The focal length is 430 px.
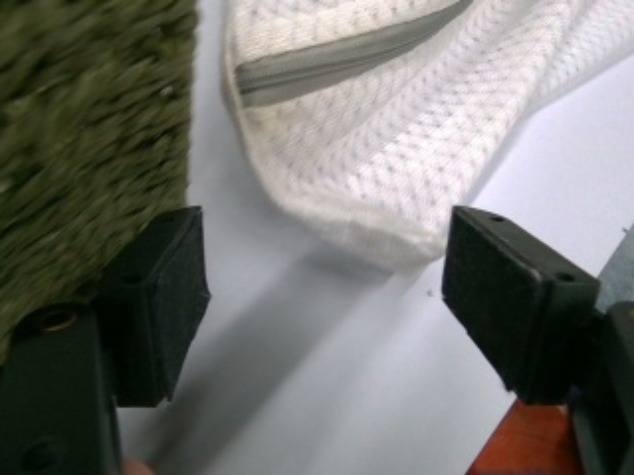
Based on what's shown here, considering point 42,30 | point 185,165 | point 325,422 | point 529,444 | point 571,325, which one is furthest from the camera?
point 529,444

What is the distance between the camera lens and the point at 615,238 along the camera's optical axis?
0.18 metres

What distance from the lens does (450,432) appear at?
143 mm

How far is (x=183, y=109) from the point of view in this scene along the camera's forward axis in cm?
8.1

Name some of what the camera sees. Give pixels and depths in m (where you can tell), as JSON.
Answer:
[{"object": "white tabletop", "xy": [353, 377], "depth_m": 0.139}, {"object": "white mesh zippered bag", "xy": [393, 139]}, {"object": "woven green basket", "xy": [16, 159], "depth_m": 0.056}]

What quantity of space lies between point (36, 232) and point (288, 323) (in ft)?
0.27

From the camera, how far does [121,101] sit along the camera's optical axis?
0.07 metres

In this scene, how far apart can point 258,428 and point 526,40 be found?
0.643ft

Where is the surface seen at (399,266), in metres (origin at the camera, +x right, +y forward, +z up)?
(0.028, 0.150, -0.010)

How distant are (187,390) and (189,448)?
0.02 m

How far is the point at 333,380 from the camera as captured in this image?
0.451 ft

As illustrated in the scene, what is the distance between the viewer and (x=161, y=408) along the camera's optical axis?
12.2 centimetres

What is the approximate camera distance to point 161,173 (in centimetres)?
9.5

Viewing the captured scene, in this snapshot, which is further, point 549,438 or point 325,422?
point 549,438

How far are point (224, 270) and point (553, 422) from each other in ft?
0.59

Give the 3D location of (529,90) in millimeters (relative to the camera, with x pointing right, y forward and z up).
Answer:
(91, 188, 63)

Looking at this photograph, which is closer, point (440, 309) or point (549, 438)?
point (440, 309)

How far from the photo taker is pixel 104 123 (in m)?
0.07
